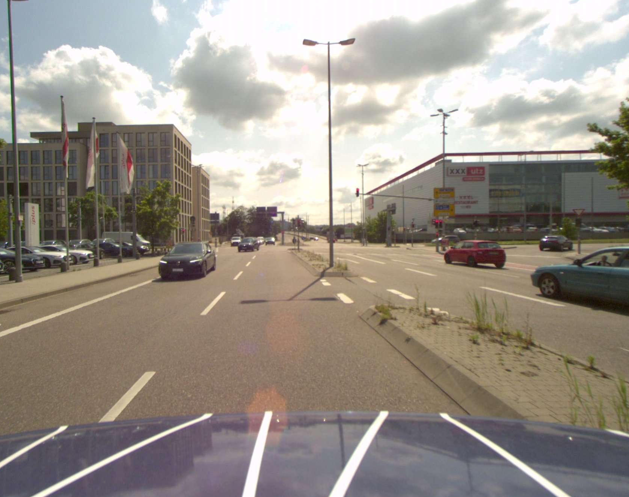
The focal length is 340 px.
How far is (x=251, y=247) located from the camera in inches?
1365

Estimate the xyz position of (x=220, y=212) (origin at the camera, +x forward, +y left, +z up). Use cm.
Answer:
(5878, 1684, 634)

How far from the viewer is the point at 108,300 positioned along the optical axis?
9135mm

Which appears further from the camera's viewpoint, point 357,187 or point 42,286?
point 357,187

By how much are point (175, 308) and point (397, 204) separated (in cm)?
5007

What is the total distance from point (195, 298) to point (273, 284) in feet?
10.6

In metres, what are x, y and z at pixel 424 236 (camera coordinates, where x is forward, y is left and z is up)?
(77.08, -22.89, 2.66)

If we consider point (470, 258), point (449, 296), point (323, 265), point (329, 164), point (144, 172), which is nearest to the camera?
point (449, 296)

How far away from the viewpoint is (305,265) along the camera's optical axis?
1792cm

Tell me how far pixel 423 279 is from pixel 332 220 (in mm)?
4415

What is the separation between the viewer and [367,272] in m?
15.9

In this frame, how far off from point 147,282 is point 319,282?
704 centimetres

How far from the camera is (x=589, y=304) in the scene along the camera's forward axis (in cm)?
889

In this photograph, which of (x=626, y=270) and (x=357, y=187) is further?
(x=357, y=187)

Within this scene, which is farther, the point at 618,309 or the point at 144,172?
the point at 144,172

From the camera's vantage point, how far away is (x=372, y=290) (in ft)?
34.5

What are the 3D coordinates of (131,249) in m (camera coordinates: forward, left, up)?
(28.24, 16.23, -0.07)

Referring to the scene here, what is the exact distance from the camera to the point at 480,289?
38.3 ft

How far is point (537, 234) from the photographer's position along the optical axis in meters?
73.6

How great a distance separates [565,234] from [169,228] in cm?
7022

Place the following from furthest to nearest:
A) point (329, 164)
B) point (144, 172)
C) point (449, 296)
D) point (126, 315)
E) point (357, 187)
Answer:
point (144, 172), point (357, 187), point (329, 164), point (449, 296), point (126, 315)

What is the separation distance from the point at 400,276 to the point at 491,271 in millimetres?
6151

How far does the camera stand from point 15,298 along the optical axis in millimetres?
8774
